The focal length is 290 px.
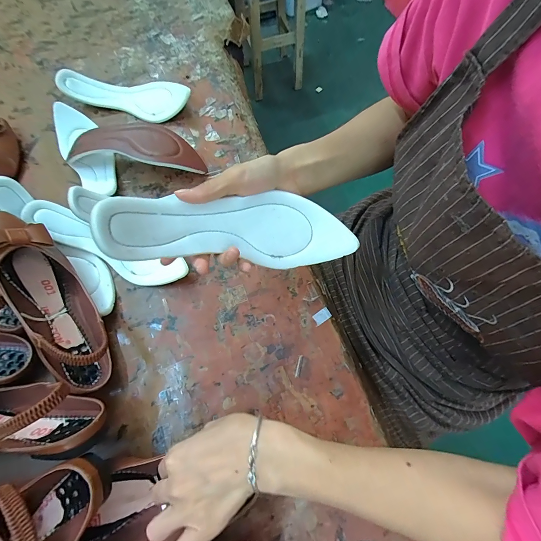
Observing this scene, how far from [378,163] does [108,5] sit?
73.4 centimetres

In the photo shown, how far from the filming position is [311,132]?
1.558 metres

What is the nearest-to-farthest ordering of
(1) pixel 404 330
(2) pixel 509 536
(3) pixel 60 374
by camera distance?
(2) pixel 509 536 → (3) pixel 60 374 → (1) pixel 404 330

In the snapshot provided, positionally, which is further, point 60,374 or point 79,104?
point 79,104

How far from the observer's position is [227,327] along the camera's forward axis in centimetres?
39.6

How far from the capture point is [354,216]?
500 millimetres

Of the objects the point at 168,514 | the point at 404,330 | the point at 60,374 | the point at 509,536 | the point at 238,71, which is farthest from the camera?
the point at 238,71

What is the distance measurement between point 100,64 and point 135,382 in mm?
630

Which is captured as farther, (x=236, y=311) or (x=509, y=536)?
(x=236, y=311)

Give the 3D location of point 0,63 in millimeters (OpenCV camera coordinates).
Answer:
(-559, -429, 599)

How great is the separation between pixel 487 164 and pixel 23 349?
553 mm

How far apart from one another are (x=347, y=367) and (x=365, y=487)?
15.2cm

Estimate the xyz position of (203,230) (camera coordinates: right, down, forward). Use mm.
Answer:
(-65, -39, 282)

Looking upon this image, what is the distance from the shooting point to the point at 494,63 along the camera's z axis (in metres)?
0.185

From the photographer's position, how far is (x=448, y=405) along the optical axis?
0.403 meters

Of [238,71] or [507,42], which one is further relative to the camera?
[238,71]

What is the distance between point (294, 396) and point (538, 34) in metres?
0.376

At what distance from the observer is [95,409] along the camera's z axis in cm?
32.6

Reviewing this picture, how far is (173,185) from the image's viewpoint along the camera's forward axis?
0.481 metres

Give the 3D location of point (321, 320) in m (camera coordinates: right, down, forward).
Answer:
(0.069, 0.067, 0.393)

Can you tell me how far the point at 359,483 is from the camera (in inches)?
9.17

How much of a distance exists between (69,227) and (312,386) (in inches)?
16.46

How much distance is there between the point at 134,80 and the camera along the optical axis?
0.559 m
